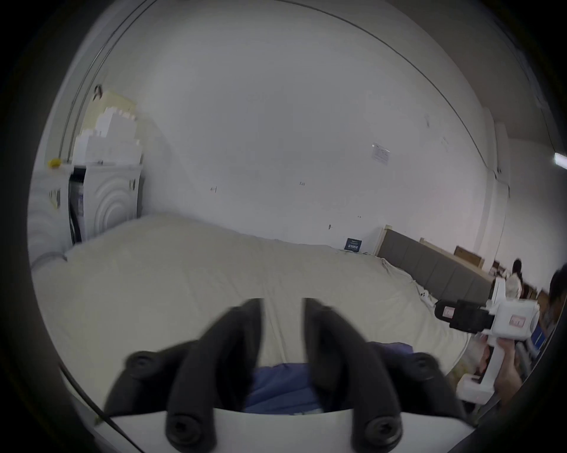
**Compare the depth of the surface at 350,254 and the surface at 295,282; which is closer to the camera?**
The surface at 295,282 is nearer the lens.

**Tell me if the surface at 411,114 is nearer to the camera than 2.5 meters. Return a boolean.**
True

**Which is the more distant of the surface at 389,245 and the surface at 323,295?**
It would be the surface at 389,245.

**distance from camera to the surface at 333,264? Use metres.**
Approximately 1.03 meters.

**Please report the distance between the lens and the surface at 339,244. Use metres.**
1.48 meters or so.

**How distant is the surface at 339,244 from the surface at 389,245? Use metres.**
0.48 meters

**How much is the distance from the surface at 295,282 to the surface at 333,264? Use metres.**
approx 0.41 meters

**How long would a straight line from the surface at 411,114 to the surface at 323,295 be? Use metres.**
Close to 2.13 meters.

